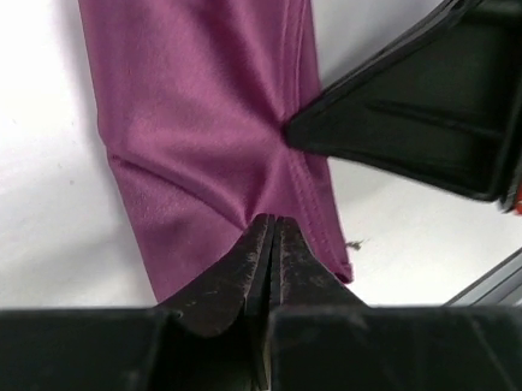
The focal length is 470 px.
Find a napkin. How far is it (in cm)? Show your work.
Location: (195, 58)
Endpoints: (95, 91), (318, 68)
Apparent size = √((318 - 95)² + (91 - 68)²) = 224 px
True size ≈ 8.6 cm
Depth = focal length · true size / apparent size = 470 · 8.6 / 224 = 18.0 cm
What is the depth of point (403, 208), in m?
0.24
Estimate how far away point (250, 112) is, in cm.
18.5
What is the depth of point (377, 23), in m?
0.21
